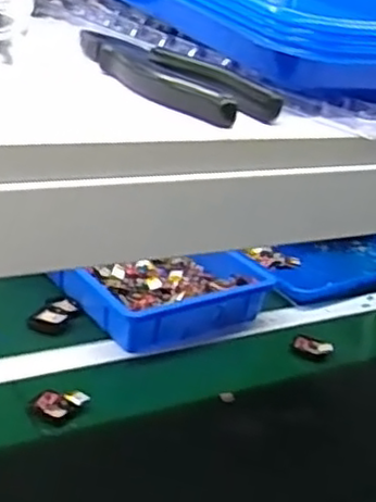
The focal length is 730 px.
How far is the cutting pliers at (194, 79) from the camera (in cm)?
38.2
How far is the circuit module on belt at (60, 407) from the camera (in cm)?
78.6
